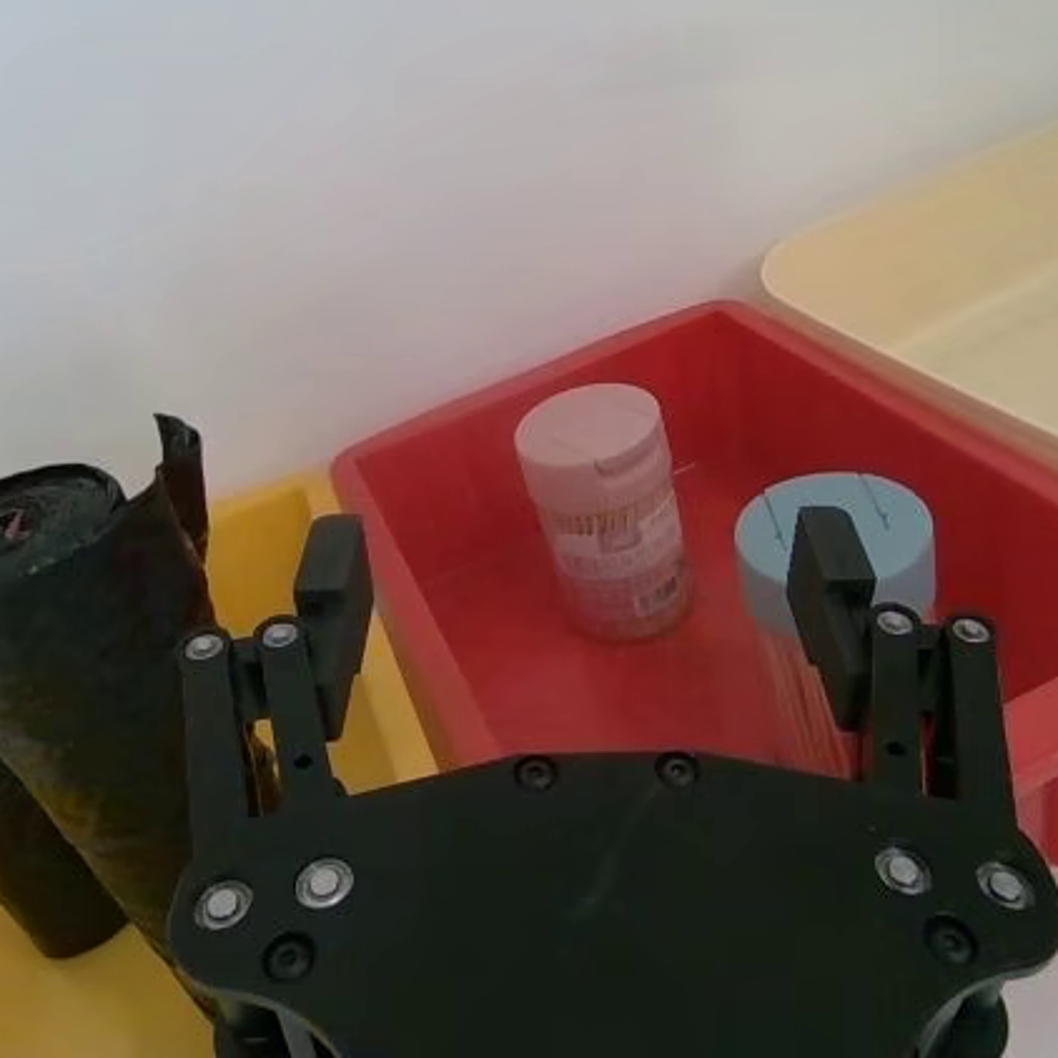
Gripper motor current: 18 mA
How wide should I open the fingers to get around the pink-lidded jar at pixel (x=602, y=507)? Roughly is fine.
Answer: It's about 5 centimetres across.
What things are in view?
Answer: Gripper, bins, lidded containers, dark rolls
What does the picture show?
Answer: A black gripper is in front of colored bins, with two lidded containers in the red one and dark rolls in the yellow one.
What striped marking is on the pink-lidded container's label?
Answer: Barcode
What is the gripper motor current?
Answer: 18 mA
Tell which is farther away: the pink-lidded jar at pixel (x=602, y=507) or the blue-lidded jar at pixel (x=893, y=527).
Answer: It would be the pink-lidded jar.
